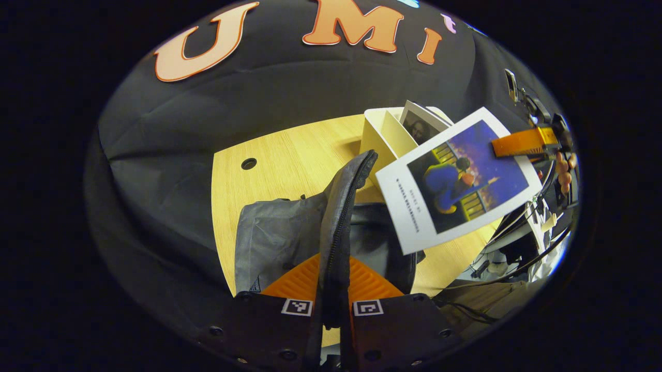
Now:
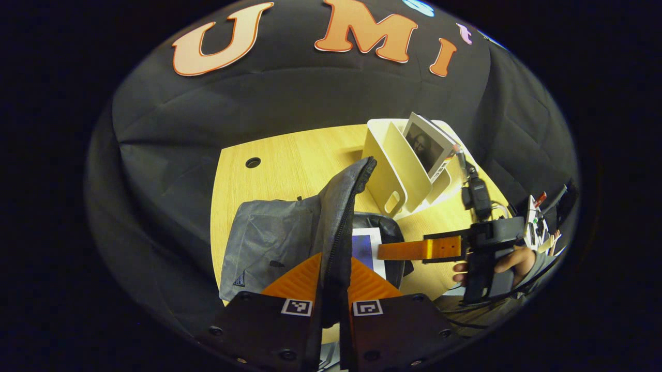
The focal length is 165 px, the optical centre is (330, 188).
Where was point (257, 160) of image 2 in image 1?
[253, 160]
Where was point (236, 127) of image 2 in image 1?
[227, 129]
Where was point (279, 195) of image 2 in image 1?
[280, 194]
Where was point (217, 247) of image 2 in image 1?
[225, 255]
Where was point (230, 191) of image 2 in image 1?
[229, 195]
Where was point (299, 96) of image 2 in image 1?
[289, 92]
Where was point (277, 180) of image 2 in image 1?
[277, 179]
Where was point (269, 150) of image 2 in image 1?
[263, 149]
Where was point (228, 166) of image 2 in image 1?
[223, 169]
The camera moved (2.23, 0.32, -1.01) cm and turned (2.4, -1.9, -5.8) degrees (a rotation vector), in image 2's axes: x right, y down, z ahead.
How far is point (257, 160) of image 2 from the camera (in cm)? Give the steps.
Same point in image 1: (253, 160)
Lens distortion: too large to triangulate
Depth ≈ 53.5 cm
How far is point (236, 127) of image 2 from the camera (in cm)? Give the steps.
Same point in image 1: (227, 129)
Lens distortion: too large to triangulate
Depth ≈ 50.3 cm
